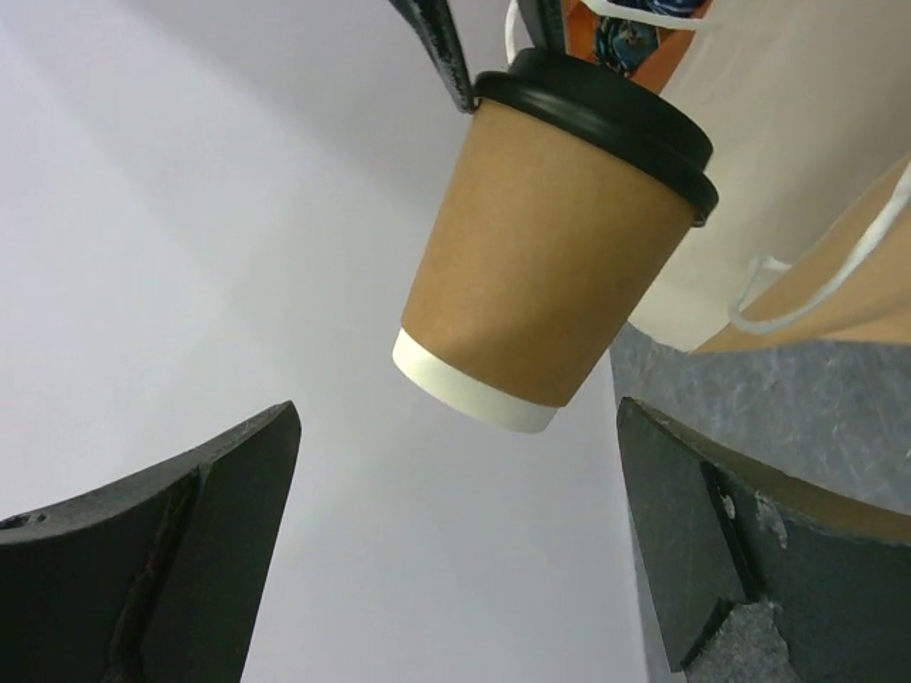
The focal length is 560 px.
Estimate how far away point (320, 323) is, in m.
0.693
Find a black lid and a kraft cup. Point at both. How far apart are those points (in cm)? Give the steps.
Black lid: pixel (564, 91), depth ~ 15.1 cm
Kraft cup: pixel (555, 234), depth ~ 15.6 cm
Difference in the image plane ~ 3.8 cm
Depth difference = 15.6 - 15.1 = 0.5 cm
Straight-line distance = sqrt(difference in the image plane**2 + depth difference**2) = sqrt(3.8**2 + 0.5**2) = 3.8 cm
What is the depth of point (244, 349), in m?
0.659
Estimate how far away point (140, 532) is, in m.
0.077
